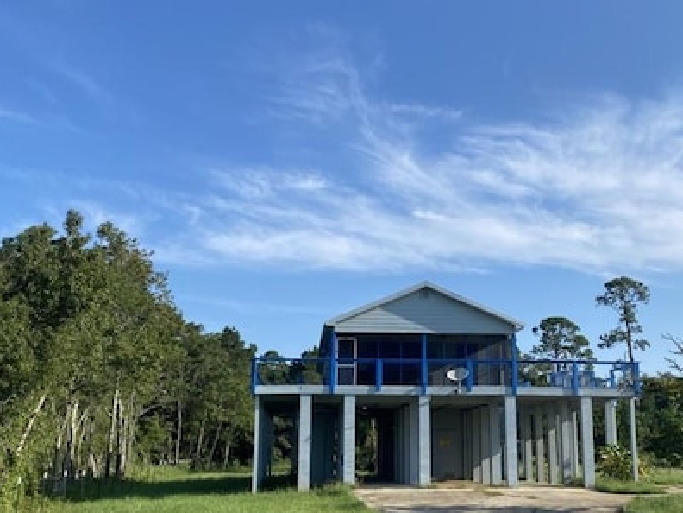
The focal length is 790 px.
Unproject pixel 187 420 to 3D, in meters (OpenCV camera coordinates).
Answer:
(-9.97, 10.71, 52.07)

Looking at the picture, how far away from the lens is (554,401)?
75.6 ft

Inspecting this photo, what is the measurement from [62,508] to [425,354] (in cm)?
957

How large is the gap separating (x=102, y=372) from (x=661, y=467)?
25.6 metres

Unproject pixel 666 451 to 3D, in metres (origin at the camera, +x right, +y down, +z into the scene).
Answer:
(6.76, 4.06, 15.76)

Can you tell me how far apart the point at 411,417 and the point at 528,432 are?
5564mm

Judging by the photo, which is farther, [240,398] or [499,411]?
[240,398]

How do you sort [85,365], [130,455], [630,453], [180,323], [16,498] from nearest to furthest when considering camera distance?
[16,498] → [85,365] → [630,453] → [180,323] → [130,455]

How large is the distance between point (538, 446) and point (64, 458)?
1505 centimetres

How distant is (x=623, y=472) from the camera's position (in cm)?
2279

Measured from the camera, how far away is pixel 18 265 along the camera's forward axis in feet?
60.5

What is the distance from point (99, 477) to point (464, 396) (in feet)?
58.1

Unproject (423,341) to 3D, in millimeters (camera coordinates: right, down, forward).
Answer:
(2319, 2390, 22033)

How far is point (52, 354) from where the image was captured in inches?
658

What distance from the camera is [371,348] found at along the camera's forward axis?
2337 centimetres

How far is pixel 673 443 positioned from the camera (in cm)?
1547

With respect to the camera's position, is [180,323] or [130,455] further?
[130,455]

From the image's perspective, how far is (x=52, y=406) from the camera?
20607 millimetres

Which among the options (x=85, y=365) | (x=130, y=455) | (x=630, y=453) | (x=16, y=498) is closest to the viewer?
(x=16, y=498)

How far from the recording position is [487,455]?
73.7 ft

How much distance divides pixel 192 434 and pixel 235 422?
8.79m

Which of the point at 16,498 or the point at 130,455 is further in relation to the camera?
the point at 130,455

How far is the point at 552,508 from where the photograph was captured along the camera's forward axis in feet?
48.4
